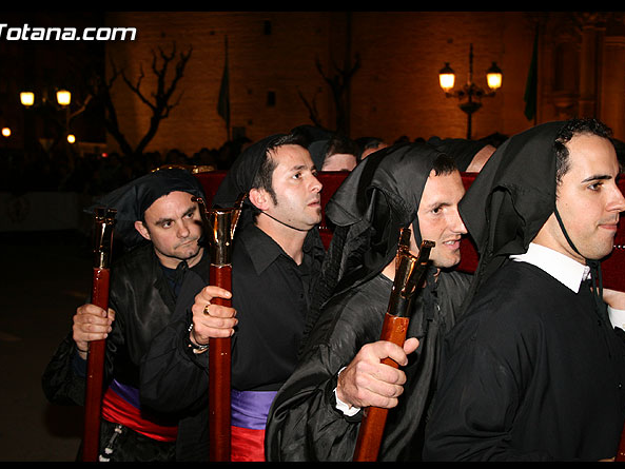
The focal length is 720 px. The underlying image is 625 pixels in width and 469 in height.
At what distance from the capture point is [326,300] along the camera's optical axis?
259cm

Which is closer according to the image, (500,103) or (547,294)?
(547,294)

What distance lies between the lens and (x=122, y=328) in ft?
10.8

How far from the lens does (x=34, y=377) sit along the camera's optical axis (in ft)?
21.0

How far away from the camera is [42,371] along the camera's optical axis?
652 cm

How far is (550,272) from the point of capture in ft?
6.59

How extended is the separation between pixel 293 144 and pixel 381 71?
26910mm

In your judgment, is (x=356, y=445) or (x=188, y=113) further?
(x=188, y=113)

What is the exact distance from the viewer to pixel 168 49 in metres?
32.4

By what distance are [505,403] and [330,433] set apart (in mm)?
473

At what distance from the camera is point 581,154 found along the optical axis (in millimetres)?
1949

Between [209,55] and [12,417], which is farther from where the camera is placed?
[209,55]

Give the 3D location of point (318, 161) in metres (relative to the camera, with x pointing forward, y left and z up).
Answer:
(4.56, -0.04, 0.46)

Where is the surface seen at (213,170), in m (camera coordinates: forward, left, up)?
(3.97, 0.55, 0.35)

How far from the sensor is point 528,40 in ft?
89.2

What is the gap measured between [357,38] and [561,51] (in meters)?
8.40

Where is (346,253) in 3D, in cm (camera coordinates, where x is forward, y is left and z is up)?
(255, -12, -7)

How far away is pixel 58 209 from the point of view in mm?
15821

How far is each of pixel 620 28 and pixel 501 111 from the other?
9.32m

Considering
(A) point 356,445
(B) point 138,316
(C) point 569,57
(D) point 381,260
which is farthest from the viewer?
(C) point 569,57

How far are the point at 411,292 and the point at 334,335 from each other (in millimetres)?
731

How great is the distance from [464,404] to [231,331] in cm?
75

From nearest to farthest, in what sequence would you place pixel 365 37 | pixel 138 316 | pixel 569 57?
1. pixel 138 316
2. pixel 569 57
3. pixel 365 37
